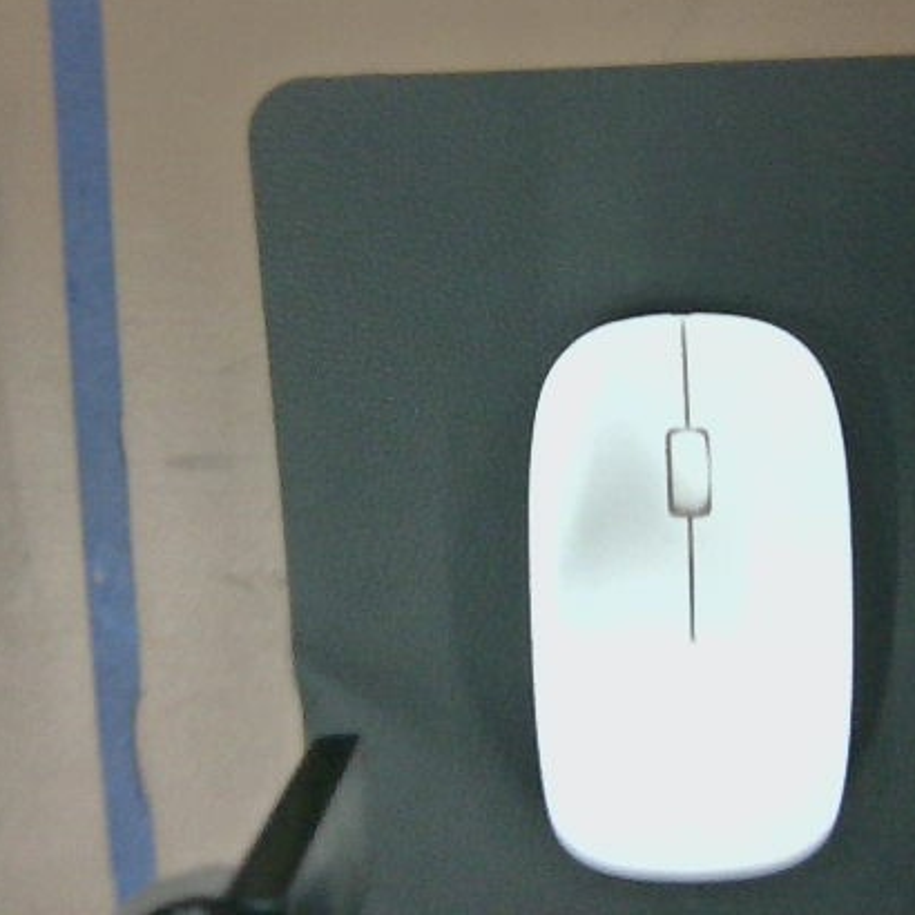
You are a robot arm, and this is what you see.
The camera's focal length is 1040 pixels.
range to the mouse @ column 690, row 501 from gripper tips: 4.3 centimeters
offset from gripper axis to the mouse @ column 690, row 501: right 0.4 centimeters; up 3.5 centimeters
